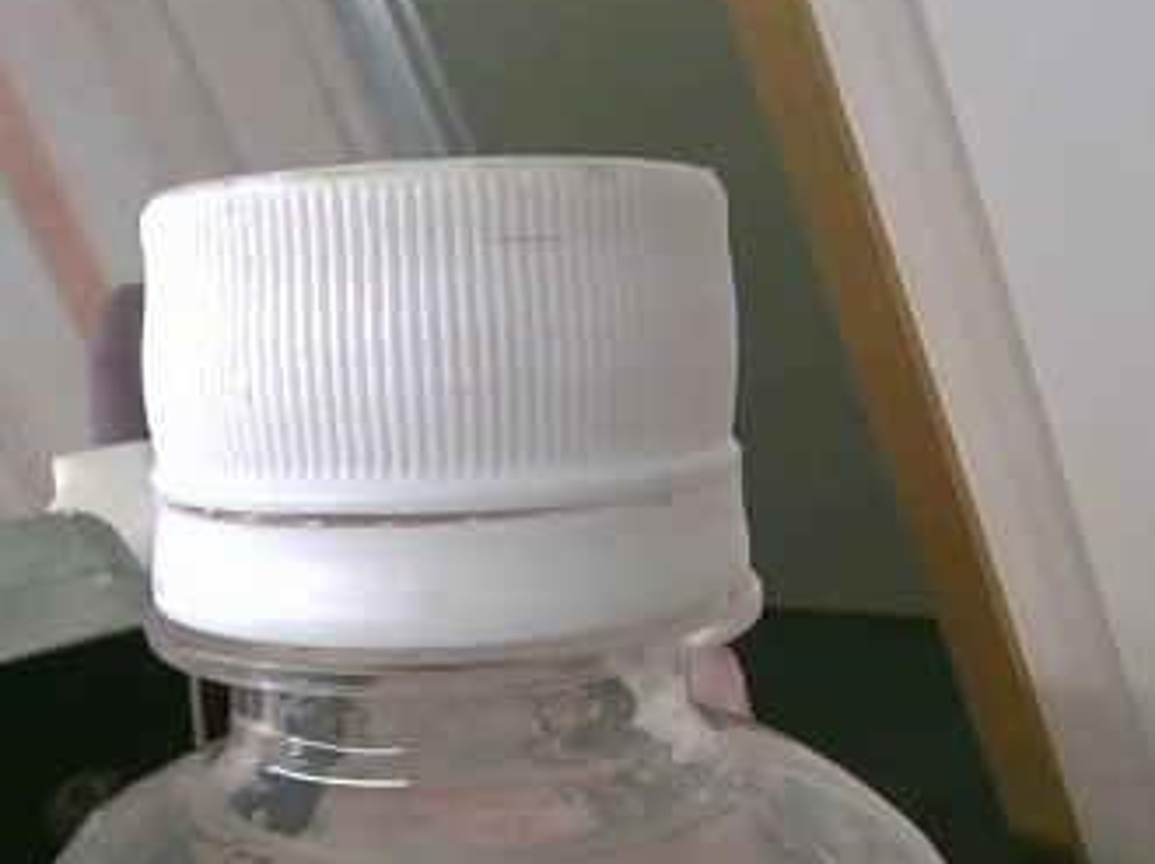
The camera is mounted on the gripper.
In this picture, how far from the camera is the white cap at pixel x=446, y=383?
approx. 64 mm

need width of the white cap at pixel x=446, y=383
approx. 31 mm

